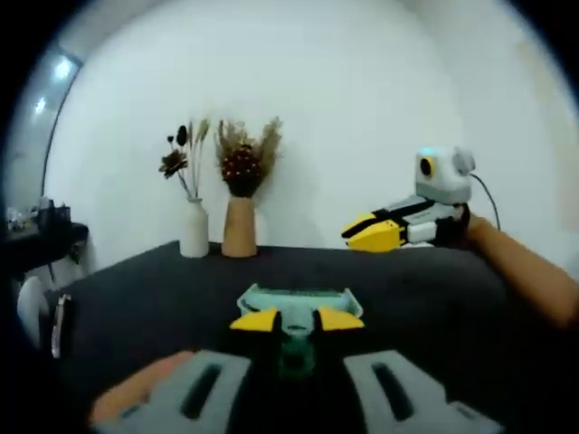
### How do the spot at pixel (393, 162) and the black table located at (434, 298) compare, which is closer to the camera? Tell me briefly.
The closer one is the black table located at (434, 298).

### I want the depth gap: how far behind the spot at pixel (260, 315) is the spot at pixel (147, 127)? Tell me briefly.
Roughly 40.7 centimetres.

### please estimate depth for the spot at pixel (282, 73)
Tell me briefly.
It's roughly 53.6 centimetres from the lens.

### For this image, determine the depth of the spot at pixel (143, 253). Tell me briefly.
Roughly 34.7 centimetres from the viewpoint.

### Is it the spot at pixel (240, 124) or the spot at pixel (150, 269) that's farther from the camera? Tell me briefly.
The spot at pixel (240, 124).

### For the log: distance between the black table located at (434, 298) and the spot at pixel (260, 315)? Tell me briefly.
~28.8 centimetres

